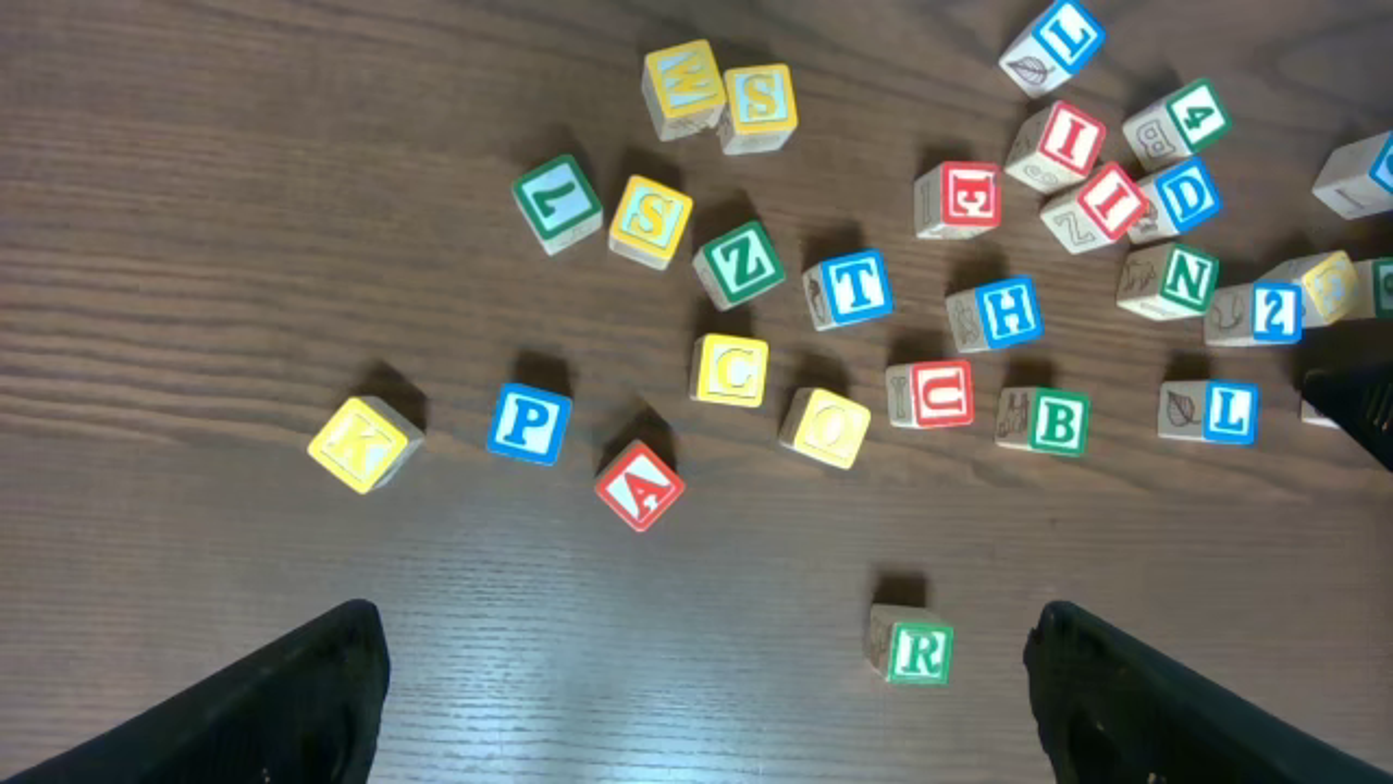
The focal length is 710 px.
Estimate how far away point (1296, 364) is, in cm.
39.7
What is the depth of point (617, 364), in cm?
34.2
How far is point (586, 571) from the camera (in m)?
0.340
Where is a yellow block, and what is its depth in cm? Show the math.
Position in the image: (732, 358)
Opposite edges: (696, 367), (765, 374)
Apparent span = sqrt((765 - 696)^2 + (374 - 367)^2) = 69 px
Real span: about 3.2 cm
Depth = focal length * real span / apparent span = 710 * 3.2 / 69 = 32.9 cm
